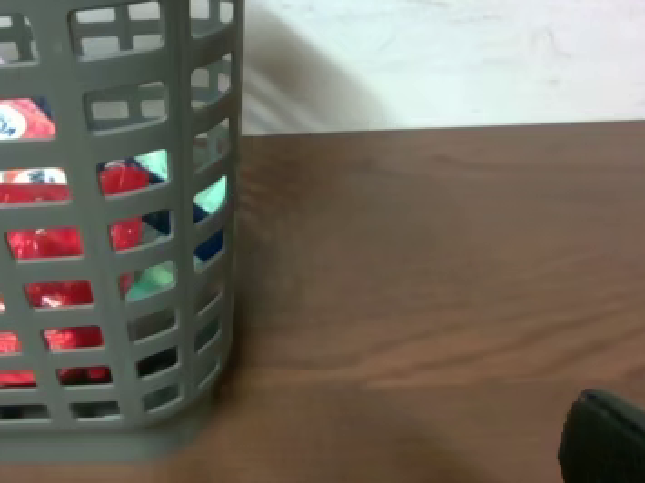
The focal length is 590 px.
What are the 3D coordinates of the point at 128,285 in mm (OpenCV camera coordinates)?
(-71, 16, 208)

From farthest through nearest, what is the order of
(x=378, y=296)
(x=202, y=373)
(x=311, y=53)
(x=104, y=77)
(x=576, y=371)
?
1. (x=311, y=53)
2. (x=378, y=296)
3. (x=576, y=371)
4. (x=202, y=373)
5. (x=104, y=77)

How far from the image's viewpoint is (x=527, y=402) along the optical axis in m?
0.326

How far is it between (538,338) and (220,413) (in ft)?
0.633

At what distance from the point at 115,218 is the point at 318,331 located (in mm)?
206

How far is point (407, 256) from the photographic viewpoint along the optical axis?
43.9cm

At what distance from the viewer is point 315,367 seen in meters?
0.341

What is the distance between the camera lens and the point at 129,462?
282mm

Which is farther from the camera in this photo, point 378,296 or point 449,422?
point 378,296

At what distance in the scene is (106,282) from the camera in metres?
0.196

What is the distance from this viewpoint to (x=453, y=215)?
1.599 feet

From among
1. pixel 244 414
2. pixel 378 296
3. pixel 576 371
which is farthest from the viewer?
pixel 378 296

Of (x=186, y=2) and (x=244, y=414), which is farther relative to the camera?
(x=244, y=414)

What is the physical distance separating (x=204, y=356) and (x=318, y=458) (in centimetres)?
8.2

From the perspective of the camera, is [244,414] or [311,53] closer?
[244,414]

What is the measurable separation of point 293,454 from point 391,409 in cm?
5.9

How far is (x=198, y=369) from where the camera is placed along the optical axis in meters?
0.257

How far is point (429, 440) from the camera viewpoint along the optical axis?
0.993 ft

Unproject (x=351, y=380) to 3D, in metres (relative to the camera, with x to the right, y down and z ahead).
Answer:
(0.015, 0.077, 0.335)

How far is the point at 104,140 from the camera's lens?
0.540ft

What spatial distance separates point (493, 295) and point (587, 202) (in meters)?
0.161

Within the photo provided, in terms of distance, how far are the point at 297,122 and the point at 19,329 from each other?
45.6 cm

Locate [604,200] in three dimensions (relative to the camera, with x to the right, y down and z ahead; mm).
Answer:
(226, -34, 510)
